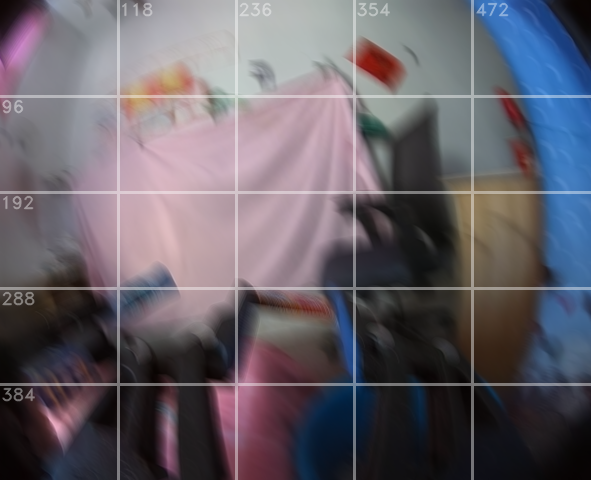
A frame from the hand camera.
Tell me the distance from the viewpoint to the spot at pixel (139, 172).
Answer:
Approximately 1089 mm.
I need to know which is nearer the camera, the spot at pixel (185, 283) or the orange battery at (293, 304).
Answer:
The orange battery at (293, 304).
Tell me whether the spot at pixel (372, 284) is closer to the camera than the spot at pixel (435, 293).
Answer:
Yes.
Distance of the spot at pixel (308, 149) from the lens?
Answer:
Approximately 1134 mm.
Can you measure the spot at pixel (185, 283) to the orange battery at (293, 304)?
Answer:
Approximately 1221 mm.
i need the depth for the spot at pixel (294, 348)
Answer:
Approximately 1115 mm.
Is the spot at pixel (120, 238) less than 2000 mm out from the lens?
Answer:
Yes.
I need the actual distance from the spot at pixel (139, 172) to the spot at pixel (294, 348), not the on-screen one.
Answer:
Approximately 1349 mm.
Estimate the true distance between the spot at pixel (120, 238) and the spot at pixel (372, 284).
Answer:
Approximately 1360 mm.
